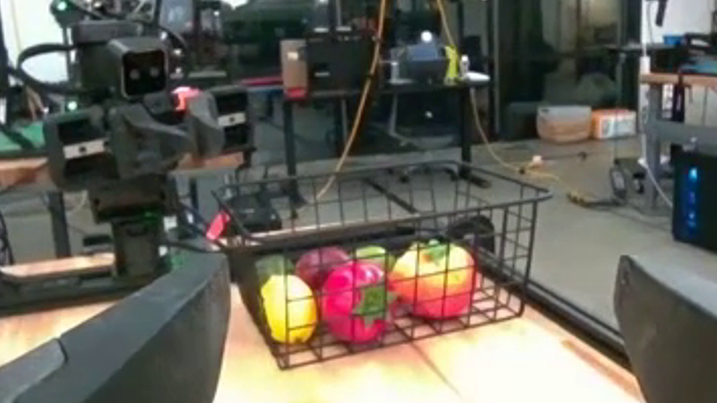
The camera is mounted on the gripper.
Compare the depth of pixel [606, 270] and pixel [501, 276]. Which is farther? Tell me briefly. Farther: pixel [606, 270]
Measure the straight-line distance from pixel [410, 300] to pixel [527, 165]. (Unit: inches) Answer in a sentence. I'd say 173.3 in.
Which is nearer to the camera, would you say: pixel [555, 235] or pixel [410, 300]? Answer in a sentence. I'd say pixel [410, 300].
At what distance from the camera does pixel [533, 343] appear? (Unit: inches) Tell me briefly. Roughly 22.8 in.
Estimate the distance between the camera and pixel [527, 165]. (Unit: inches) Answer in a sentence. It's roughly 190.5 in from the lens.
What's the range from the camera to pixel [479, 284]? (Unit: inches) Tell me briefly. 28.0 in or so.
